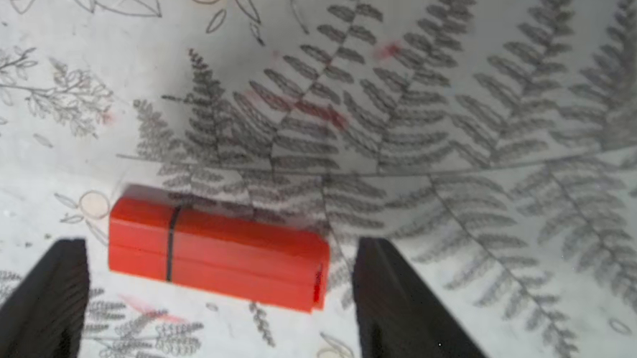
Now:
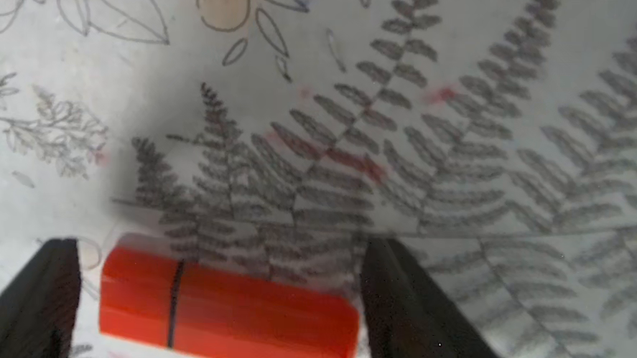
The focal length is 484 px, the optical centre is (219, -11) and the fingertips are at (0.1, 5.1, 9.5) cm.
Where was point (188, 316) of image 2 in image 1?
[184, 257]
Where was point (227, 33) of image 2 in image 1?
[209, 5]
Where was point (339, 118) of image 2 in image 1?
[305, 74]
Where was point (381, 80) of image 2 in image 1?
[338, 40]
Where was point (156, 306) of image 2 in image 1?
[157, 248]
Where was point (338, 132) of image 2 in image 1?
[305, 86]
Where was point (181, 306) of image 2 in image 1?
[178, 248]
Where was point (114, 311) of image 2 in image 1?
[121, 250]
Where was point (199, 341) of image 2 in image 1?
[194, 276]
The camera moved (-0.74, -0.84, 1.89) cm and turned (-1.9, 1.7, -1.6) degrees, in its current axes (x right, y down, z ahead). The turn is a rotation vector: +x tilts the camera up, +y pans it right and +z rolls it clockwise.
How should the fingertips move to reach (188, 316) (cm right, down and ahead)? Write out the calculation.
Match in image 1: (184, 257)
Lens distortion: small
Without the rotation = (184, 257) rotated by (1.9, -1.7, 1.6) degrees = (163, 236)
Disparity in y = 236 - 316 = -80 px
Pixels from centre = 236 - (-11) = 247 px
Depth = (focal length * move down - pixels from centre * move ahead) / disparity = (484 * (-0.84) - 247 * 1.89) / (-80) = (-406.56 - 466.83) / (-80) = -873.39 / (-80) = 10.9 cm
Right of the camera ≈ -0.7 cm
Down from the camera ≈ 6.9 cm
From the fingertips = (right, down, depth) - fingertips = (-0.7, 6.9, 10.9) - (0.1, 5.1, 9.5) = (-0.8, 1.8, 1.4) cm
Between the fingers? no
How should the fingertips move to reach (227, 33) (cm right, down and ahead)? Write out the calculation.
Match in image 1: (209, 5)
Lens distortion: small
Without the rotation = (209, 5) rotated by (1.9, -1.7, 1.6) degrees = (194, -12)
Disparity in y = -12 - 33 = -45 px
Pixels from centre = -12 - (-11) = -1 px
Depth = (focal length * move down - pixels from centre * move ahead) / disparity = (484 * (-0.84) - (-1) * 1.89) / (-45) = (-406.56 - (-1.89)) / (-45) = -404.67 / (-45) = 9.0 cm
Right of the camera = (x - centre x) * depth / focal length = (227 - 219) * 9.0 / 484 = 0.1 cm
Down from the camera = (y - centre y) * depth / focal length = (33 - (-11)) * 9.0 / 484 = 0.8 cm
From the fingertips = (right, down, depth) - fingertips = (0.1, 0.8, 9.0) - (0.1, 5.1, 9.5) = (0.0, -4.3, -0.5) cm
Between the fingers? no
